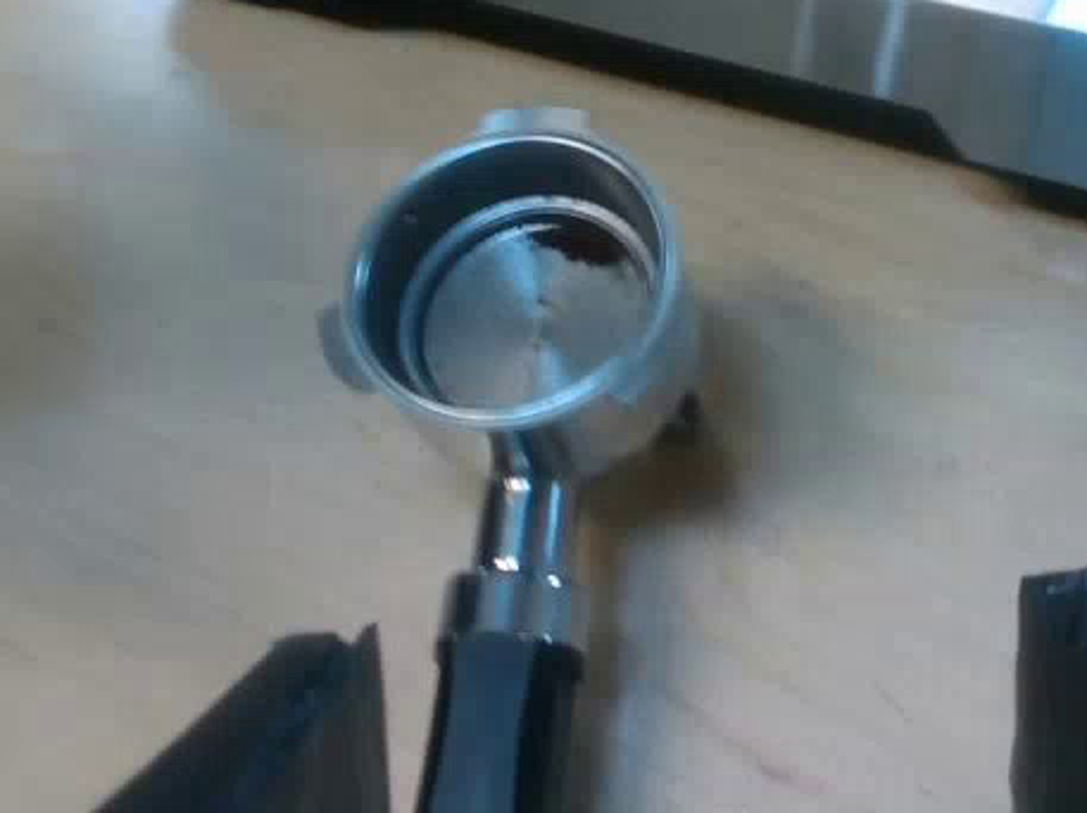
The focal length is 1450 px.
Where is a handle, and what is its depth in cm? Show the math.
Pixel: (495, 754)
Edges: (423, 776), (560, 793)
Apparent size = √((560 - 423)² + (793 - 776)²) = 138 px
Actual size ≈ 2.2 cm
Distance from the camera = focal length · actual size / apparent size = 1450 · 2.2 / 138 = 23.1 cm
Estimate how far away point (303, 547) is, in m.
0.301
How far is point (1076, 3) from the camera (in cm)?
27.7
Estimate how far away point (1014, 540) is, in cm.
27.8
